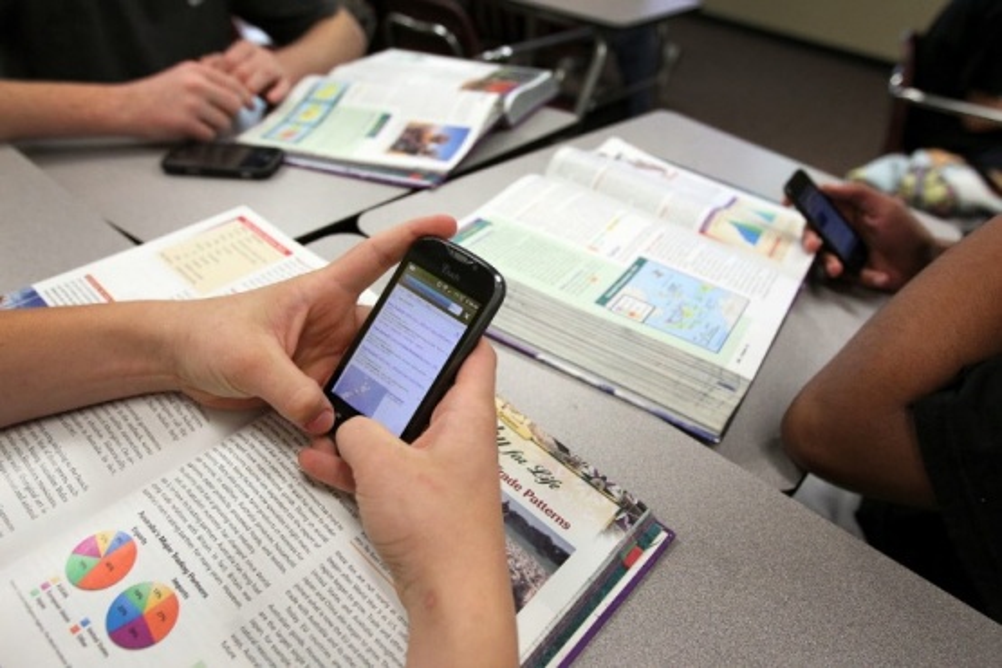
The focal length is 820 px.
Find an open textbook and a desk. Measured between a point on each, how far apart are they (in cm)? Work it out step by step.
Open textbook: pixel (641, 277), depth ≈ 61.7 cm
Desk: pixel (278, 195), depth ≈ 70.2 cm
Difference across the image ≈ 30.4 cm
Depth difference = 70.2 − 61.7 = 8.5 cm
Straight-line distance = √(difference across the image² + depth difference²) = √(30.4² + 8.5²) = 31.6 cm
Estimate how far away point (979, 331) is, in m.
0.494
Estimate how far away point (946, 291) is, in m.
0.509
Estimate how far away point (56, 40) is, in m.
0.819
